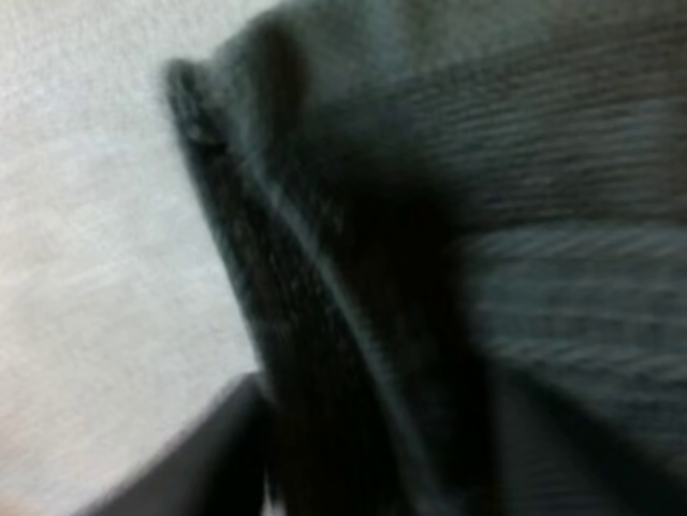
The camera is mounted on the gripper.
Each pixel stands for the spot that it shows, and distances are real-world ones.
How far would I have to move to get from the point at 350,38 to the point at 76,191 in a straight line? Approx. 5.2 inches
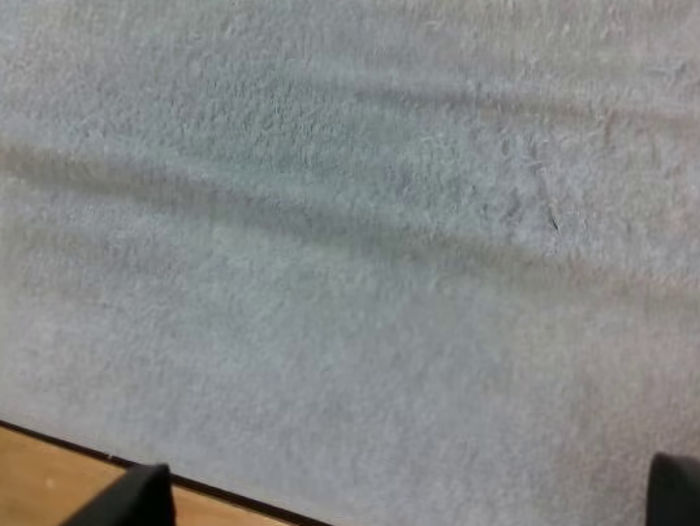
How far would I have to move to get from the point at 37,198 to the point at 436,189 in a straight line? Approx. 9.6 inches
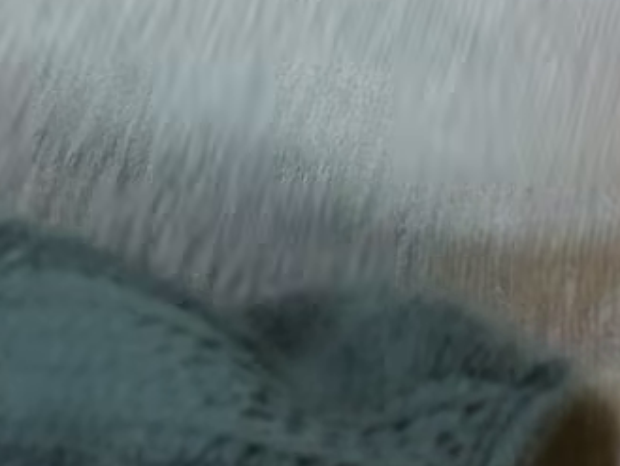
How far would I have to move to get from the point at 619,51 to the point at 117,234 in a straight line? Approx. 6.2 inches
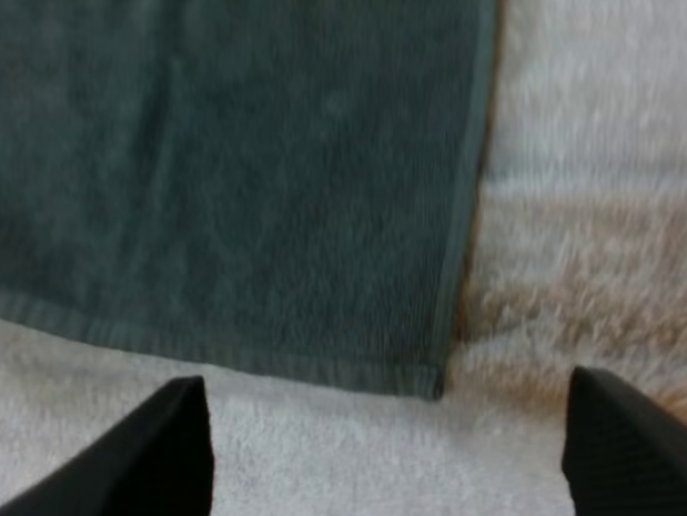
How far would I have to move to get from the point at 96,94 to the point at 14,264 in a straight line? Approx. 3.9 inches
